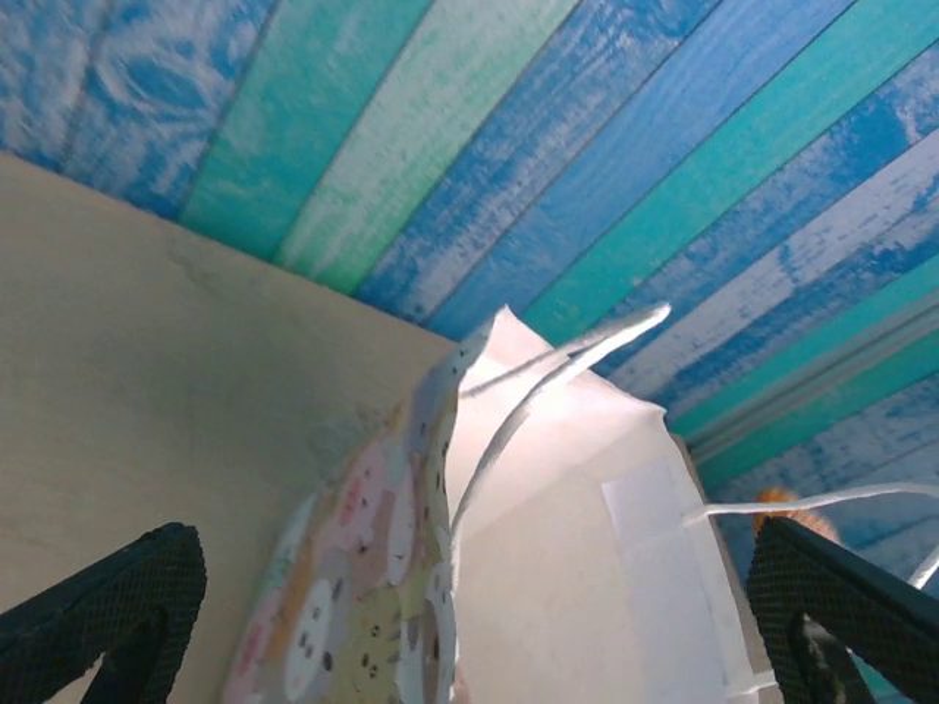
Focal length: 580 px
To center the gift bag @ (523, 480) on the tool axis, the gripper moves 31mm right and 167mm down.
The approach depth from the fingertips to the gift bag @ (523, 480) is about 221mm.
